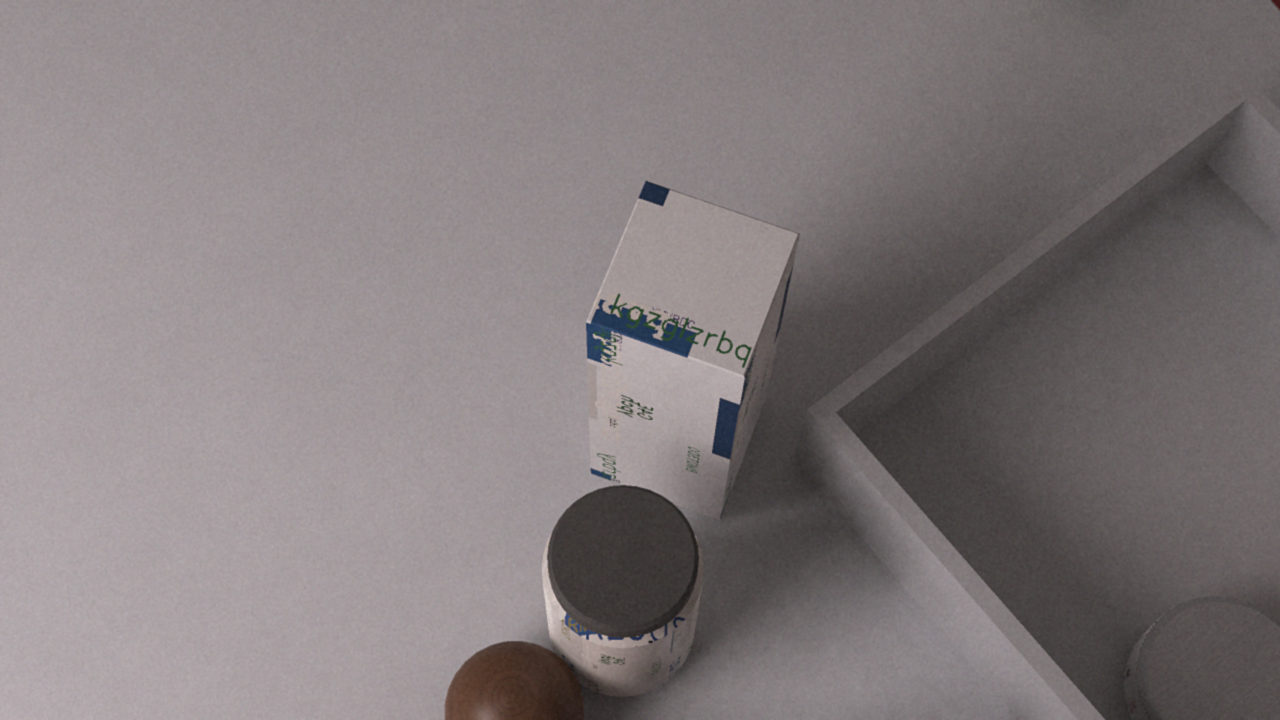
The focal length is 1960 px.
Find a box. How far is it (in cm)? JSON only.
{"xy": [684, 346], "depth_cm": 82.2}
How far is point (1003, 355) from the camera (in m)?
1.04
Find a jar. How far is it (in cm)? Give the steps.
Pixel: (622, 589)
Edge pixels: (544, 591), (700, 591)
Size in pixels = 700 − 544 = 156 px
Real size ≈ 7.0 cm
Distance = focal length × real size / size in pixels = 1960 × 7.0 / 156 = 87.9 cm
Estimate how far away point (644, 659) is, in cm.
89.8
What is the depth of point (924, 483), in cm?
101.3
